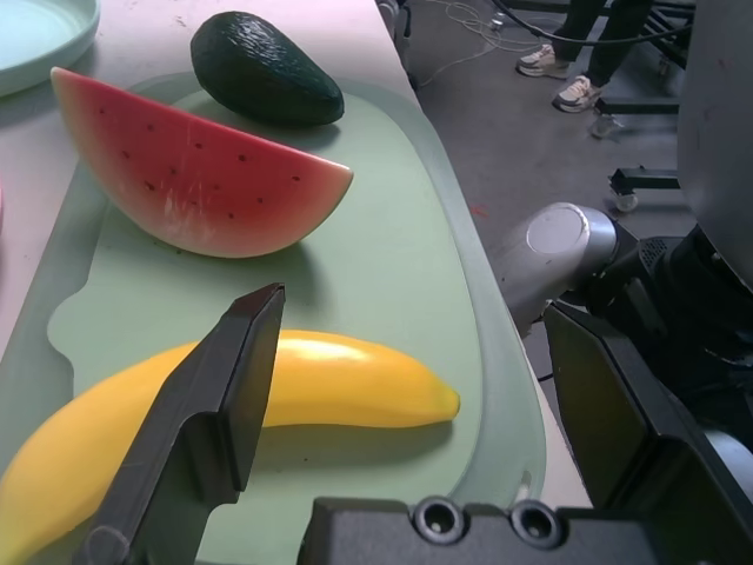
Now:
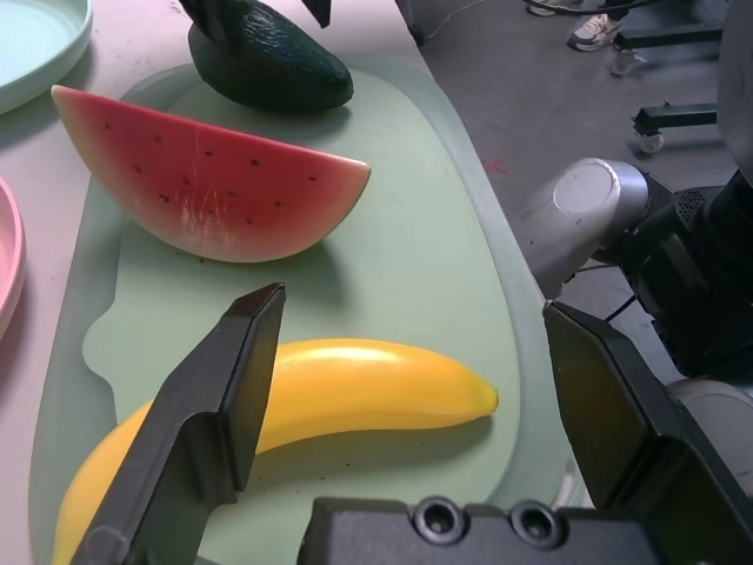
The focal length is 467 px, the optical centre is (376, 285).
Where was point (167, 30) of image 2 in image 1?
[171, 39]
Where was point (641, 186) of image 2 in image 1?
[610, 232]
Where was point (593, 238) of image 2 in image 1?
[562, 279]
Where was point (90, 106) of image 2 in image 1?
[87, 90]
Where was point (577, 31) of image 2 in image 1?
[561, 93]
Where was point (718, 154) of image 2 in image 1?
[686, 217]
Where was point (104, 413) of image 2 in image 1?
[59, 388]
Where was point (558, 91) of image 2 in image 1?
[541, 146]
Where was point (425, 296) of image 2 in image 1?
[396, 305]
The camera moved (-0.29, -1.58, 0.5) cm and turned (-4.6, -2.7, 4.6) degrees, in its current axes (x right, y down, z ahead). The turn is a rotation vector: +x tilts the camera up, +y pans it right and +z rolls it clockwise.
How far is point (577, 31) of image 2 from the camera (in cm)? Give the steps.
Same point in image 1: (561, 93)
Lens distortion: small
Corrected for the turn = (561, 93) rotated by (4.6, 2.7, -4.6) degrees = (576, 27)
Parallax in y = 27 − 31 = -4 px, too small to triangulate
Estimated depth ≈ 178.4 cm
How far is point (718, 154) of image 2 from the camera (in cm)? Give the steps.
Same point in image 1: (686, 217)
Lens distortion: small
Corrected for the turn = (686, 217) rotated by (4.6, 2.7, -4.6) degrees = (716, 148)
Parallax in y = 148 − 154 = -6 px, too small to triangulate
Estimated depth ≈ 143.9 cm
